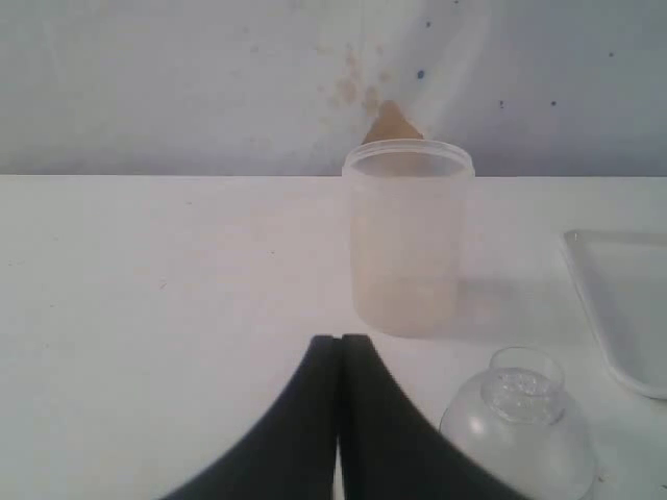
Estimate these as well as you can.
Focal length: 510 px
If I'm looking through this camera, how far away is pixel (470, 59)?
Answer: 689 mm
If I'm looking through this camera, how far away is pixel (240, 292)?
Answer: 479 mm
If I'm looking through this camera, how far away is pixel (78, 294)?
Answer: 484 mm
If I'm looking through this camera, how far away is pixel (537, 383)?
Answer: 282 mm
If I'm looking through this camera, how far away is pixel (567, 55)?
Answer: 675 mm
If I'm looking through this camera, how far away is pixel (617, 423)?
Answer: 329 mm
